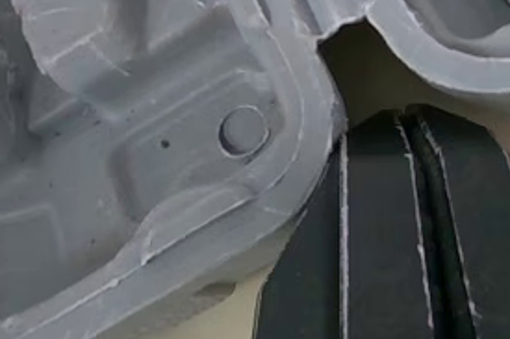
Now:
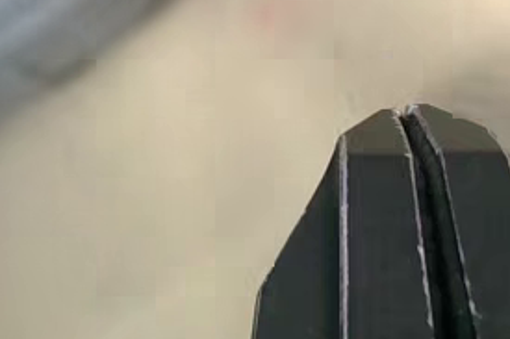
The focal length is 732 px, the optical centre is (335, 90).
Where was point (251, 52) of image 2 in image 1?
hidden
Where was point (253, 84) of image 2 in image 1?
hidden
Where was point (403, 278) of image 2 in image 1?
on the gripper
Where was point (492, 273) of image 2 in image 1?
on the gripper
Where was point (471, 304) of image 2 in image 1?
on the gripper
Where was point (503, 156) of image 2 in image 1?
on the gripper
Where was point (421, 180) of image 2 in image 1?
on the gripper
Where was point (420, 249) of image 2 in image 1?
on the gripper
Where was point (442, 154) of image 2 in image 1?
on the gripper
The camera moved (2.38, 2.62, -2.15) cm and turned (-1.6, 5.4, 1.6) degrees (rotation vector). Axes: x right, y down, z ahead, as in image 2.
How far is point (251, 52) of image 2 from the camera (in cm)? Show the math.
In image 1: hidden, so can't triangulate
Depth ≈ 12.1 cm
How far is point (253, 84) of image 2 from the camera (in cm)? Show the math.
In image 1: hidden, so can't triangulate
Depth ≈ 11.9 cm
